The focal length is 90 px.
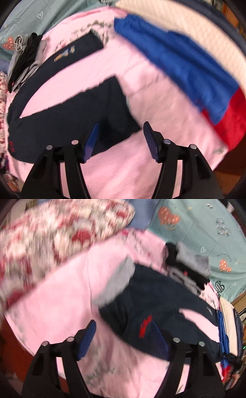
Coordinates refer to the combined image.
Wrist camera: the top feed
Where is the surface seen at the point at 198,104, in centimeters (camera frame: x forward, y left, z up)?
(14.6, -15.6, -1.0)

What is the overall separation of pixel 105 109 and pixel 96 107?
0.063 ft

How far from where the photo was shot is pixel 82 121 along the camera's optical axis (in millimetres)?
170

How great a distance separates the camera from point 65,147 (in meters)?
0.062

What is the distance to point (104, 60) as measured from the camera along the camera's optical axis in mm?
227

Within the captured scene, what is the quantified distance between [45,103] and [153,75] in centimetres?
30.0

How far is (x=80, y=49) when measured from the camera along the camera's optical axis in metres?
0.240

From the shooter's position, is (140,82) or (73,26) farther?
(73,26)

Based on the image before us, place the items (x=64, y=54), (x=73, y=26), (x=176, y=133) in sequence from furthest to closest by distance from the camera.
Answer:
1. (x=73, y=26)
2. (x=64, y=54)
3. (x=176, y=133)

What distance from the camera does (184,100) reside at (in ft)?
0.535

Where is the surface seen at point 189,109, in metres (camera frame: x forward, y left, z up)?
(0.154, -0.136, -0.020)

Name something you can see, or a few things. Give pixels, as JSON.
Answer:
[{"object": "cream quilt", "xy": [184, 26]}]

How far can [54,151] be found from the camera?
0.187 feet

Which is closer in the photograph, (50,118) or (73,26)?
(50,118)

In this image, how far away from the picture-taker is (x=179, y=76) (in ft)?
0.570

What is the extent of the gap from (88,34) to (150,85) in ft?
0.924

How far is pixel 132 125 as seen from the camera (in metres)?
0.157

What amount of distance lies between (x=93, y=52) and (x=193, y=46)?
27.8cm
